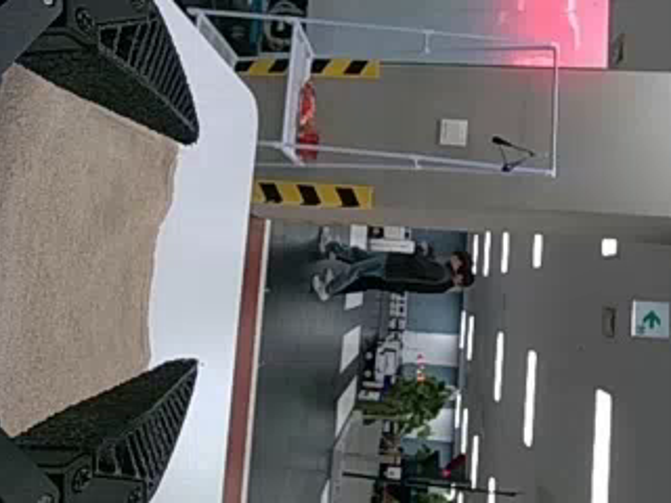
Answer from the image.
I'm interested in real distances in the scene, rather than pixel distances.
How far are point (372,70) and point (330,74) from each other?
Answer:
Estimated: 0.21m.
How far are point (542,304) and point (600,260) from each other?
Answer:
Estimated: 1.94m.
How far are point (569,45) and point (453,313) from each other?
Answer:
Estimated: 9.62m.
